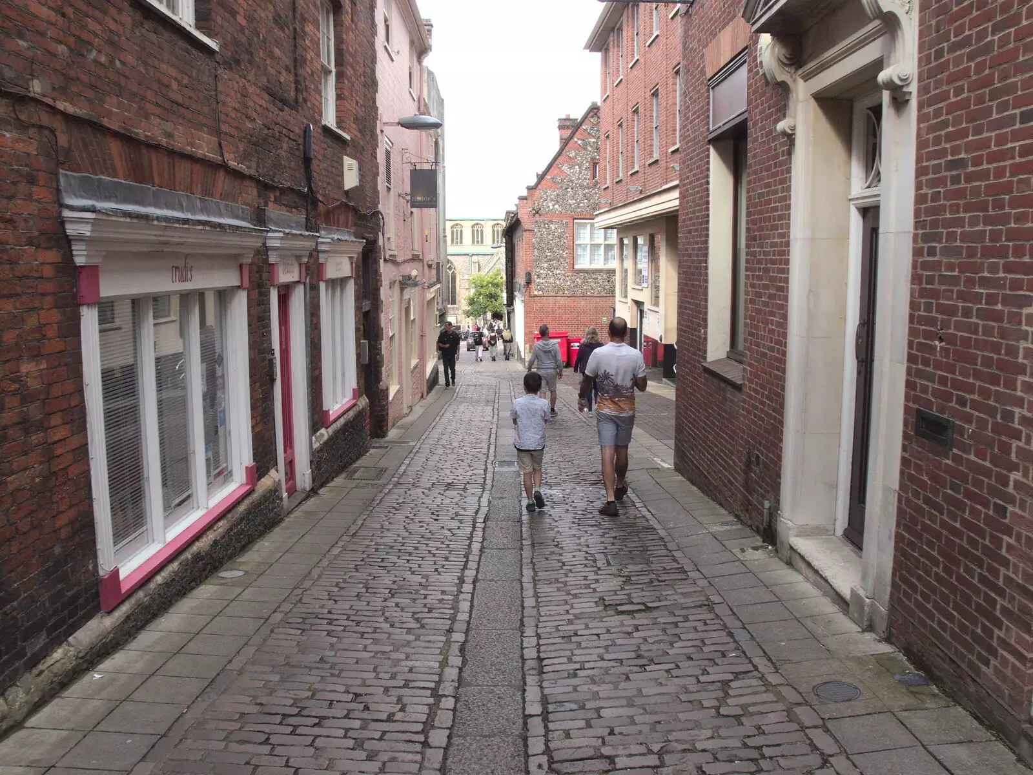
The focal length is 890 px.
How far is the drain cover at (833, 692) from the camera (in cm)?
455.1
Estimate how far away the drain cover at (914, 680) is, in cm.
459.8
